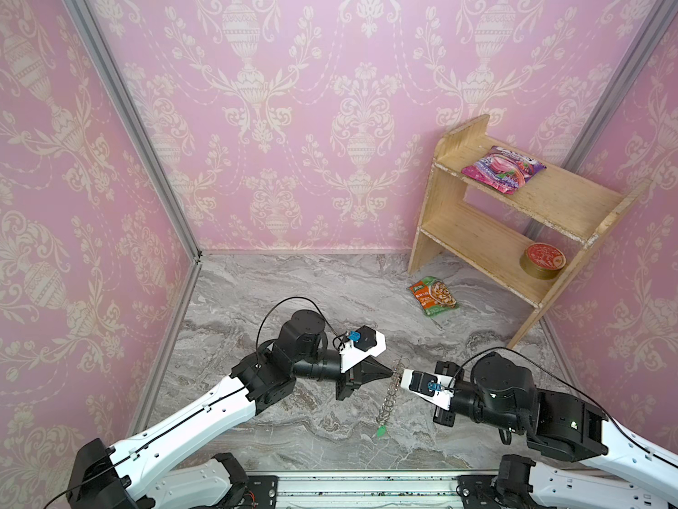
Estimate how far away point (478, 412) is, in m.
0.517
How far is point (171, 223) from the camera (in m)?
1.126
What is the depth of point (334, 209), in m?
1.128
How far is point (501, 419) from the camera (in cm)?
49.8
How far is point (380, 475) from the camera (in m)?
0.781
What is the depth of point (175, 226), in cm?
113.7
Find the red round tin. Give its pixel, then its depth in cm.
(543, 260), 86.6 cm
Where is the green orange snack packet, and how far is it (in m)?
(434, 297), 1.091 m
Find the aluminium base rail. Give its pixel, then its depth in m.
(464, 502), 0.732 m
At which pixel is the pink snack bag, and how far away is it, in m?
(504, 170), 0.767 m
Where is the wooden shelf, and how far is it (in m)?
(535, 264), 0.861 m
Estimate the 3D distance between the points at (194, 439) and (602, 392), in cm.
98.2
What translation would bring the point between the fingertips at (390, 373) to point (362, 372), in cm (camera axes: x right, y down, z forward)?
-5.7, -1.5, -5.0
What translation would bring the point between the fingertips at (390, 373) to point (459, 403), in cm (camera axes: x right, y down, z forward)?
9.4, 1.9, -10.5
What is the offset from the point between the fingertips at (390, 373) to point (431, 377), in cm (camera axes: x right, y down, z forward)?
4.1, -3.0, -13.6
